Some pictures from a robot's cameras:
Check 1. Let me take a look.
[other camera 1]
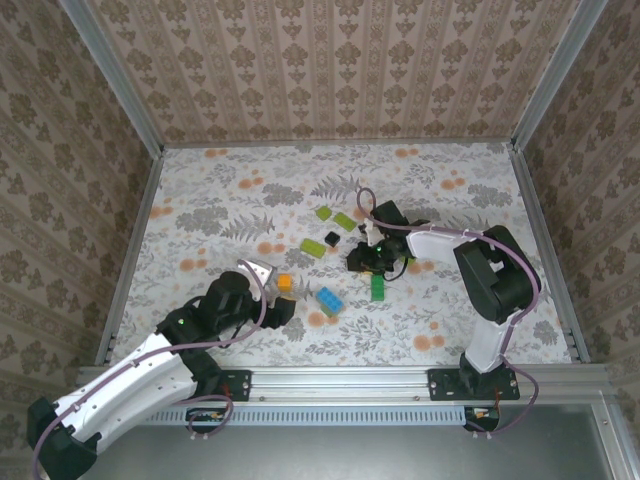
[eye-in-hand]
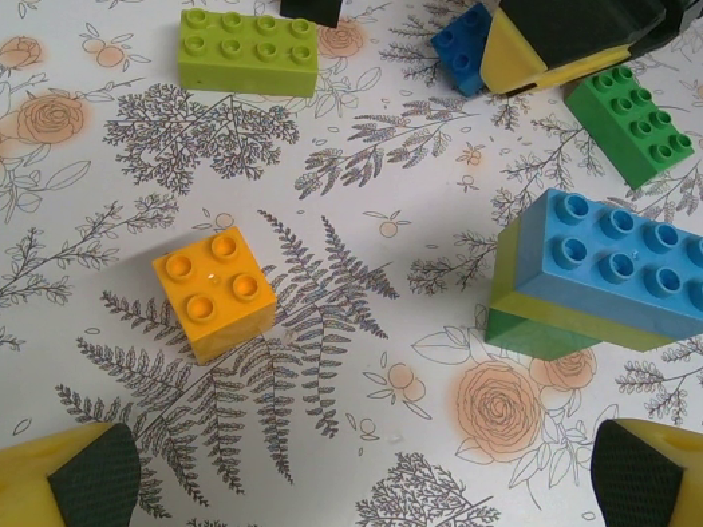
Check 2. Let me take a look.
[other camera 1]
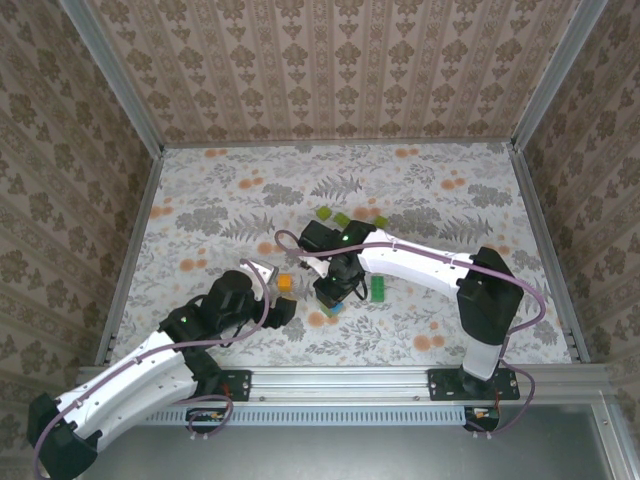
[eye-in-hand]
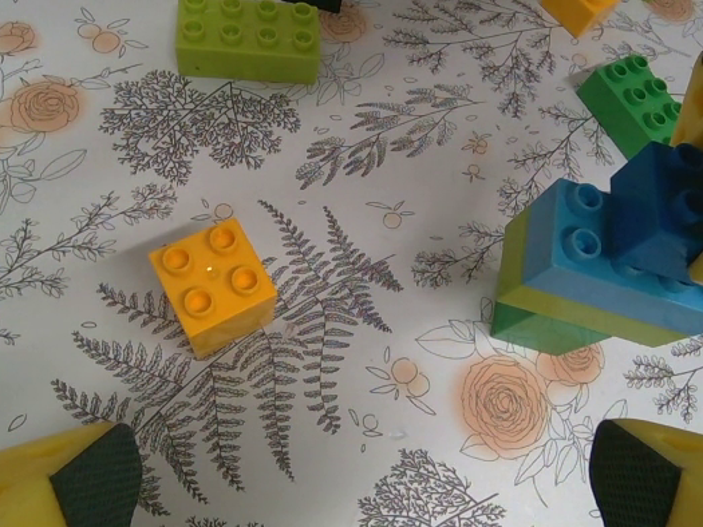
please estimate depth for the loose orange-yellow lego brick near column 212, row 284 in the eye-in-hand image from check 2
6.7 inches.

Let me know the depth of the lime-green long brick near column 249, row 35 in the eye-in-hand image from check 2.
9.2 inches.

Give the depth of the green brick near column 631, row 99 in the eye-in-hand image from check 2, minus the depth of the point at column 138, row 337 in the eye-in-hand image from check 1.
2.4 inches.

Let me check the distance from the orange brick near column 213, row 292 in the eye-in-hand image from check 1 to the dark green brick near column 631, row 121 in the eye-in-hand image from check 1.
9.2 inches.

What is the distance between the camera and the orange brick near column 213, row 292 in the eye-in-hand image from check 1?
6.9 inches.

